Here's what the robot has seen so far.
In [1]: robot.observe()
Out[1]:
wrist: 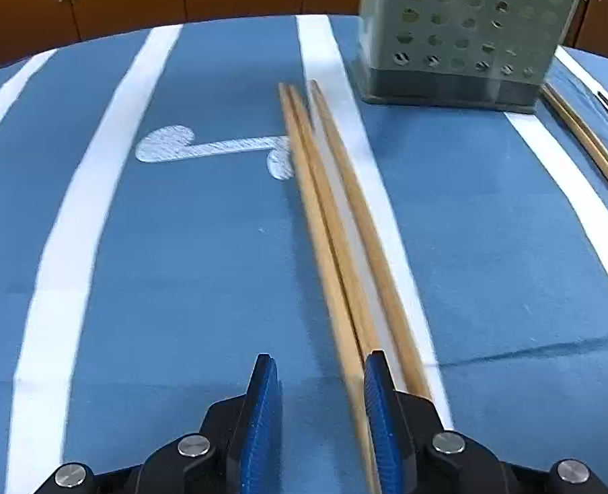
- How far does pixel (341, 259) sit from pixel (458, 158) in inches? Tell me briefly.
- 3.9 inches or so.
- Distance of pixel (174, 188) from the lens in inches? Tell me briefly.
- 7.6 inches, roughly.
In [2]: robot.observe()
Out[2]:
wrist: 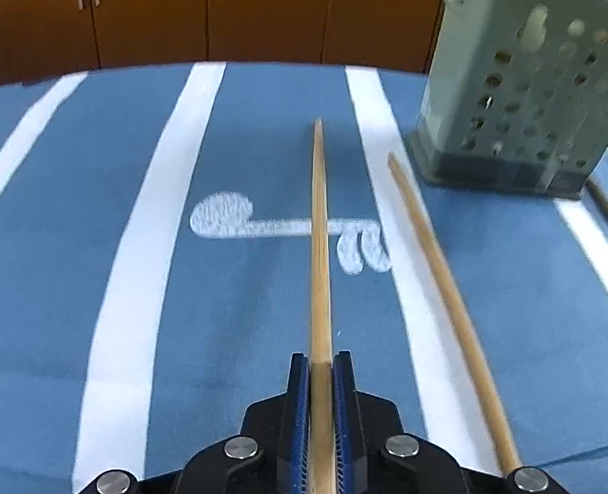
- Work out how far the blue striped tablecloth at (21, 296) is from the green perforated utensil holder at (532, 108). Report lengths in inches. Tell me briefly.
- Best guess: 11.2 inches.
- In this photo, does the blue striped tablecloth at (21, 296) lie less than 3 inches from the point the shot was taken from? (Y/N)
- N.
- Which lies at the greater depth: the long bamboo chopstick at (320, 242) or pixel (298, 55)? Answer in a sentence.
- It would be pixel (298, 55).
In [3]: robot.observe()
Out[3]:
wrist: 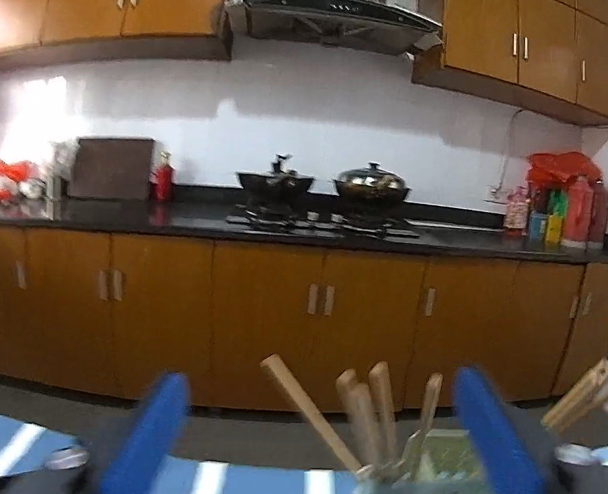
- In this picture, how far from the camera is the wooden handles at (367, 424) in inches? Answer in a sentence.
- I'd say 9.3 inches.
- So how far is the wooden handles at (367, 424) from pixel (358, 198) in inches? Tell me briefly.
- Around 57.2 inches, point to point.
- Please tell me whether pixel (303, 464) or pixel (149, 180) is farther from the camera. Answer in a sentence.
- The more distant is pixel (149, 180).
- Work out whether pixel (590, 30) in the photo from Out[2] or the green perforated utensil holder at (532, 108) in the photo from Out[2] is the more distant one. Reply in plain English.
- Probably the green perforated utensil holder at (532, 108) in the photo from Out[2].
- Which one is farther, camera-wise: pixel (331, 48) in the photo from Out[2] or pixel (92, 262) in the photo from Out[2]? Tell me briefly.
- Pixel (331, 48) in the photo from Out[2], I'd say.
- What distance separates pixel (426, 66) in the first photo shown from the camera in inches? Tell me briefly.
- Estimated at 8.9 inches.
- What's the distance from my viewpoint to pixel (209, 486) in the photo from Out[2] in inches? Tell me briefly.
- Estimated at 2.5 inches.
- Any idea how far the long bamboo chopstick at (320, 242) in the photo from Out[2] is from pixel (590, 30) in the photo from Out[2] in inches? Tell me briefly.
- ~7.1 inches
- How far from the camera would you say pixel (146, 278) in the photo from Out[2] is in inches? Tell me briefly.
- Somewhere near 7.0 inches.
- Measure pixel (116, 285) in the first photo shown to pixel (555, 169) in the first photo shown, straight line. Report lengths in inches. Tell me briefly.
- roughly 9.4 inches
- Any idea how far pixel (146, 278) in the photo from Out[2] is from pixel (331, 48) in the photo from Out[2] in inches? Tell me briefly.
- approx 51.4 inches
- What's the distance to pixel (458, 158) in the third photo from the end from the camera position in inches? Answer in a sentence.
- Its depth is about 8.3 inches.
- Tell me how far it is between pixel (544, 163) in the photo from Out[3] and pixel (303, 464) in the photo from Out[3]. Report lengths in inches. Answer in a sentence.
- The distance is about 73.4 inches.
